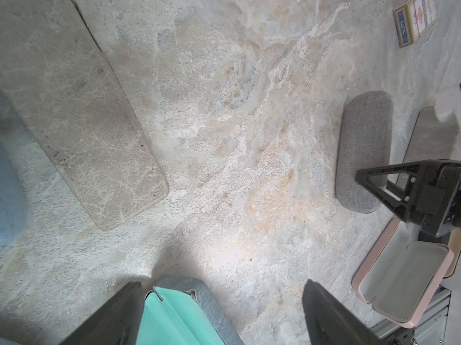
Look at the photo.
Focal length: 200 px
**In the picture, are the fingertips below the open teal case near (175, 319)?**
No.

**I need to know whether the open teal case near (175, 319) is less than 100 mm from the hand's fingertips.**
no

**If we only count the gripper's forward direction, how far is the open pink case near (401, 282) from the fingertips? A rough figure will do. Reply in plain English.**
175 mm in the pointing direction.

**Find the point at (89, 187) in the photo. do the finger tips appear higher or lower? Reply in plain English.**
In the photo, the finger tips appear lower than the point at (89, 187).

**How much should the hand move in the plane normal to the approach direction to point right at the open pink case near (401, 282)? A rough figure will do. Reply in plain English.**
It's 322 mm to the right and 236 mm down in the gripper's frame.

